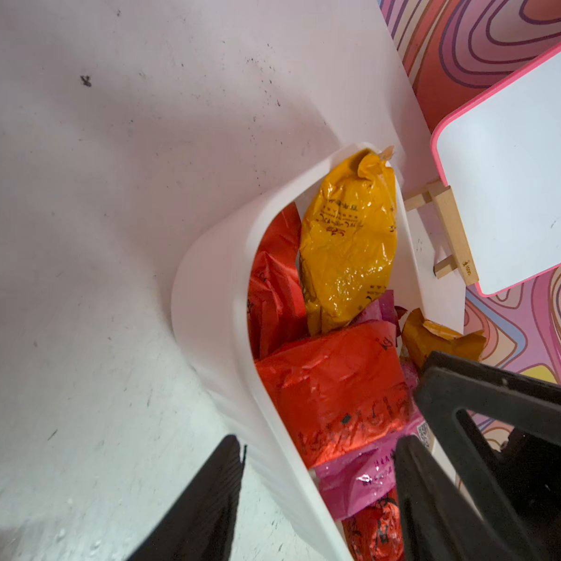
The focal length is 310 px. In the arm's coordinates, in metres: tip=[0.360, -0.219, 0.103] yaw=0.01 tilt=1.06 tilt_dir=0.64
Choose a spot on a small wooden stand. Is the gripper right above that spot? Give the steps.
Small wooden stand: pixel (436, 193)
Where the gripper would land: (160, 401)
Error right in the image ≈ 0.278 m
Error up in the image ≈ 0.155 m
Image right, in the arm's axes = (cos(yaw), sin(yaw)) = (cos(0.01), sin(0.01)) = (1.000, 0.010)
Image up, in the arm's axes = (-sin(yaw), cos(yaw)) = (-0.010, 1.000)
Move = error right × image right + error up × image up = 0.278 × (1.000, 0.010) + 0.155 × (-0.010, 1.000) = (0.276, 0.158) m
Goal = tip + move = (0.360, -0.219) + (0.276, 0.158) = (0.636, -0.061) m
Distance to move = √(0.276² + 0.158²) = 0.318 m
Lined up (within 0.02 m)? 0.318 ≥ 0.02, so no
